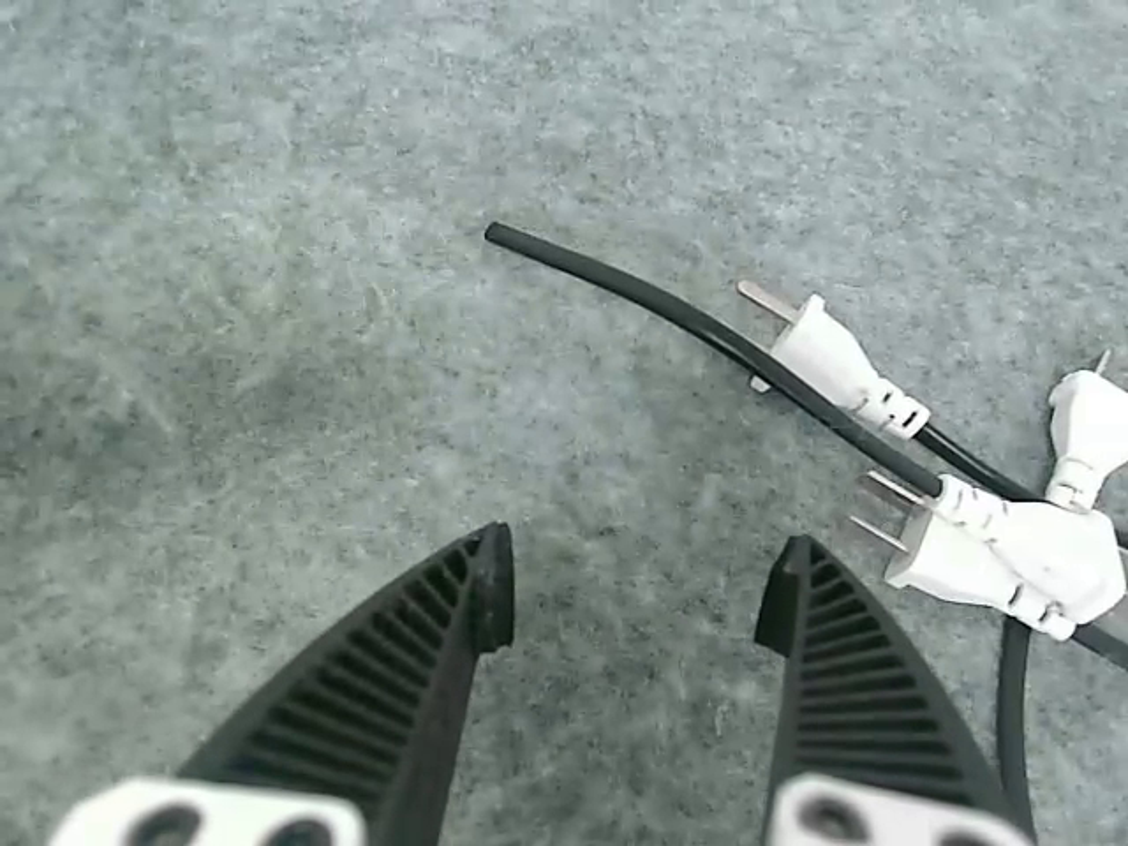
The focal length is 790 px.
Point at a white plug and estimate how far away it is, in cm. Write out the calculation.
Pixel: (816, 348)
Opposite edges: (758, 286), (903, 438)
Size in the image = √((903 − 758)² + (438 − 286)²) = 210 px
Real size ≈ 5.2 cm
Distance from the camera = focal length × real size / size in the image = 790 × 5.2 / 210 = 19.6 cm
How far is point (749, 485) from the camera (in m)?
0.183
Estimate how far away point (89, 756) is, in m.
0.140
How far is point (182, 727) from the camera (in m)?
0.145
